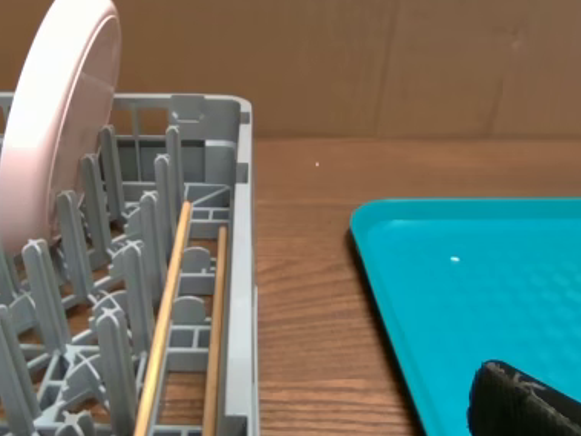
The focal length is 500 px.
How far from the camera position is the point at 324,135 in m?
0.63

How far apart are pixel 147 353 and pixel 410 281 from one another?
0.678 feet

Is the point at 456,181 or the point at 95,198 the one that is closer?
the point at 95,198

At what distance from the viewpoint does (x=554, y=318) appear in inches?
14.55

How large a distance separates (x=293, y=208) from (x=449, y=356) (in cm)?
20.1

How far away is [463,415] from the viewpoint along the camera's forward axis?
29.4 centimetres

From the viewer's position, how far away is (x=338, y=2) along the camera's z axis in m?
0.54

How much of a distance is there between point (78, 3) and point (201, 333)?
0.20 metres

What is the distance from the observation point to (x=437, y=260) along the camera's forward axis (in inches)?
16.45

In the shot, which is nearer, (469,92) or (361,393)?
(361,393)

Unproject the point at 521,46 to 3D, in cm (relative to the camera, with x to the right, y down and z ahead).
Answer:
(26.1, -19.5, 58.9)

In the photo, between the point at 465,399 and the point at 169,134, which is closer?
the point at 465,399

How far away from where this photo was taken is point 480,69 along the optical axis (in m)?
0.60

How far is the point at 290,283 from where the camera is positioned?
382mm

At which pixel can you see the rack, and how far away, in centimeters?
(236, 234), 24.7 centimeters

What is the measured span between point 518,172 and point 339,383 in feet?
1.23

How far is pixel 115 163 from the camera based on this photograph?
399mm

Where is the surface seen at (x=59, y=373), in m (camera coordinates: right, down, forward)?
(-0.132, 0.089, 0.273)
